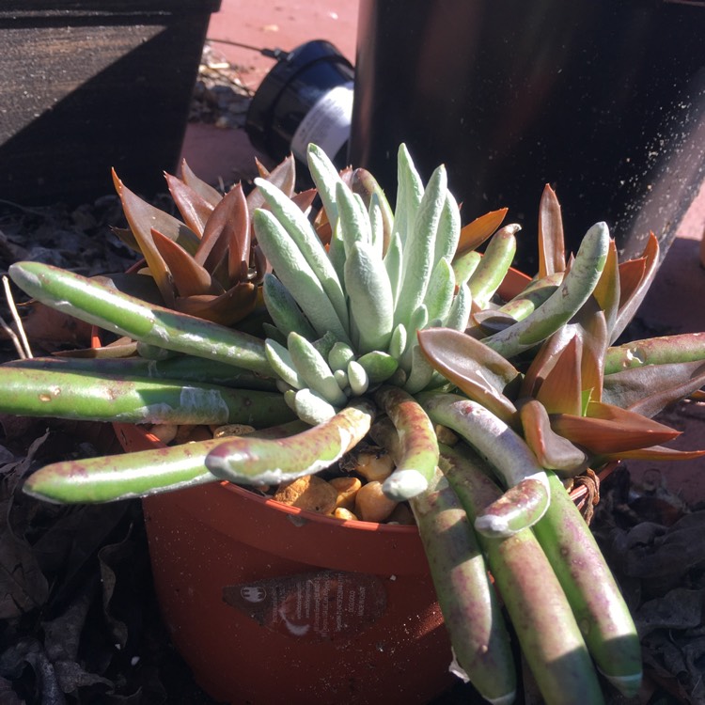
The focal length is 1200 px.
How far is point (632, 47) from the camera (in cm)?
58.1
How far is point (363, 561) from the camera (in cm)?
39.7
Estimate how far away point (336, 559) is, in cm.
39.8
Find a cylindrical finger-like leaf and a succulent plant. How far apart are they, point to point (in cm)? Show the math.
Cylindrical finger-like leaf: pixel (132, 472), depth ≈ 35.9 cm
Succulent plant: pixel (201, 244), depth ≈ 44.1 cm
Gap across the image ≈ 7.6 cm
Depth gap = 44.1 - 35.9 = 8.2 cm
Total distance = √(gap across the image² + depth gap²) = √(7.6² + 8.2²) = 11.2 cm
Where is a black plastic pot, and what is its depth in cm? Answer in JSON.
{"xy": [304, 104], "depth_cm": 83.3}
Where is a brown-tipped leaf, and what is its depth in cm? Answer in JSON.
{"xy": [611, 430], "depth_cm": 38.6}
